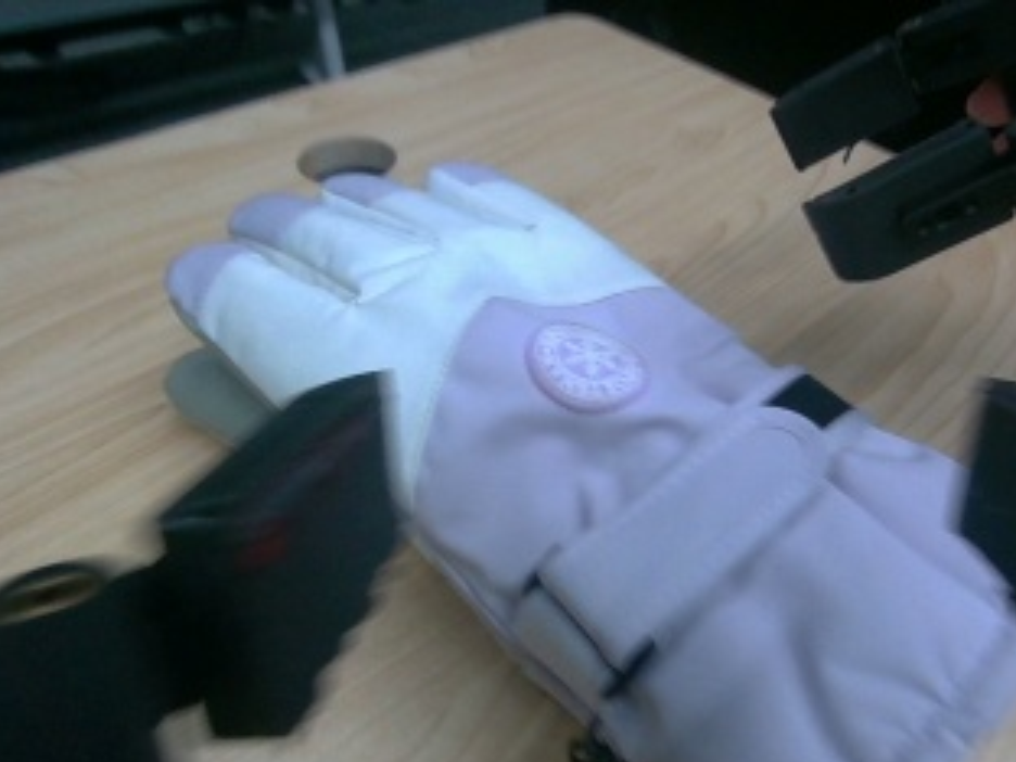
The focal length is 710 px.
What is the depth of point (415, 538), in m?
0.169
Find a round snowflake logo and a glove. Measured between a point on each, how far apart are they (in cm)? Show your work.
Round snowflake logo: at (584, 366), depth ≈ 16.8 cm
Glove: at (675, 519), depth ≈ 15.1 cm
Difference in the image plane ≈ 3.9 cm
Depth difference = 16.8 - 15.1 = 1.7 cm
Total distance = √(difference in the image plane² + depth difference²) = √(3.9² + 1.7²) = 4.3 cm
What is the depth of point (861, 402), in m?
0.279
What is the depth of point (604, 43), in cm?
50.3
